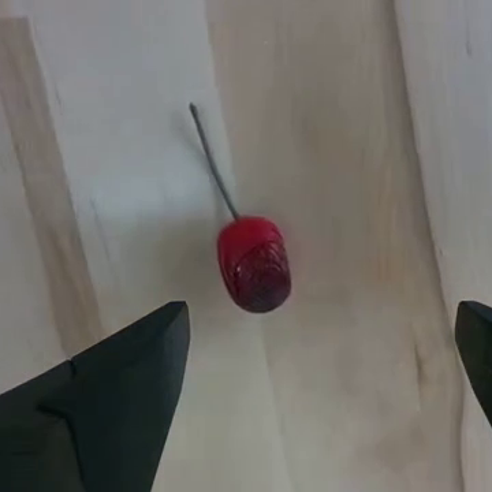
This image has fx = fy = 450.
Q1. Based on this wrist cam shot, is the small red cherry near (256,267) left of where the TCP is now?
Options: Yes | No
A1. Yes

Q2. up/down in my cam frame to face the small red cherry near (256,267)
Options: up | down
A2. up

